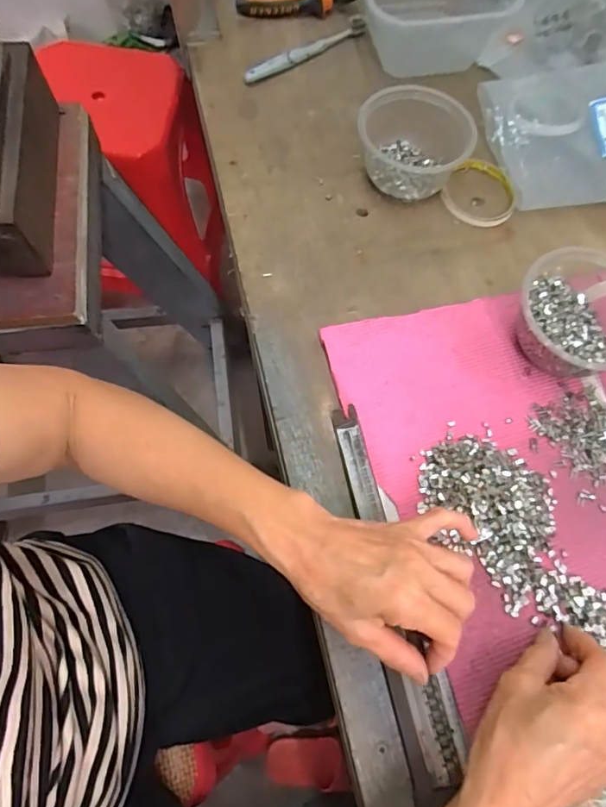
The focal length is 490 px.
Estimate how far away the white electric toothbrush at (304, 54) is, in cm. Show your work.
Edge pixels: (243, 83), (365, 22)
True span across the line of sight ≈ 16.1 cm
Apparent span = √((365 − 243)² + (83 − 22)²) = 136 px
Distance = focal length × true span / apparent span = 490 × 16.1 / 136 = 58.0 cm
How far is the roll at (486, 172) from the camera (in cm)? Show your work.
Edge pixels: (440, 193), (514, 194)
True span across the line of sight ≈ 8.0 cm
Apparent span = √((514 − 440)² + (194 − 193)²) = 74 px
Distance = focal length × true span / apparent span = 490 × 8.0 / 74 = 53.0 cm
